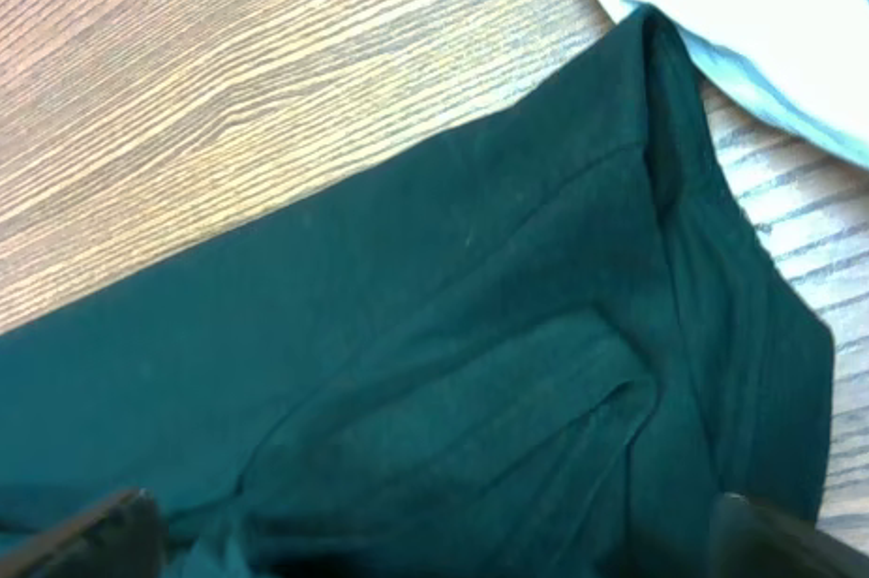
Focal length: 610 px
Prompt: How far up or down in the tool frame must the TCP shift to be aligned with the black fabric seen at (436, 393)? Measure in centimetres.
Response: Down: 4.6 cm.

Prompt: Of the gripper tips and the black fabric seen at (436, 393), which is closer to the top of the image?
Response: The black fabric seen at (436, 393).

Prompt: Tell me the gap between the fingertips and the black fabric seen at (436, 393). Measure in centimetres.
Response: 11.7 cm.

